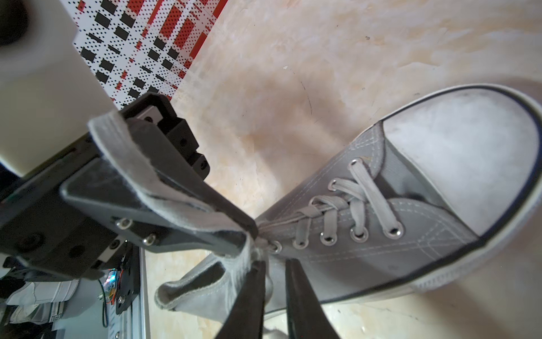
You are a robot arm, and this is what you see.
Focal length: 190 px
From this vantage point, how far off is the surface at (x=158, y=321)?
Approximately 27.1 centimetres.

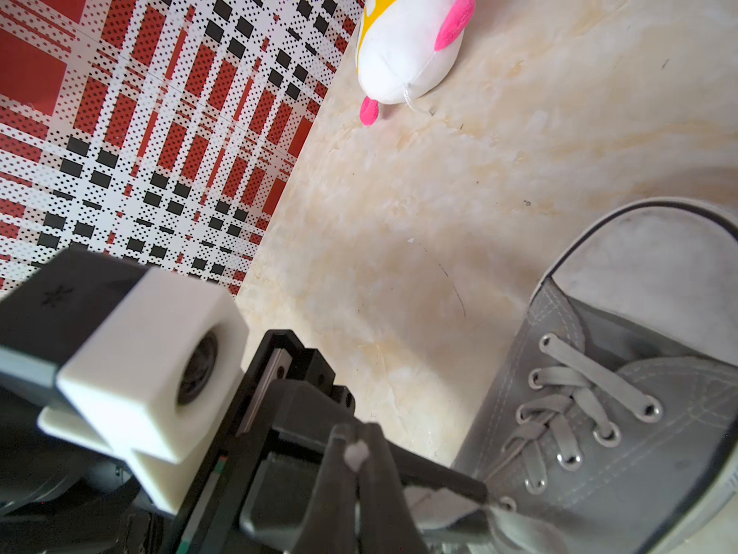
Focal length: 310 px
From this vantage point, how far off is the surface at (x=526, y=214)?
Approximately 21.6 centimetres.

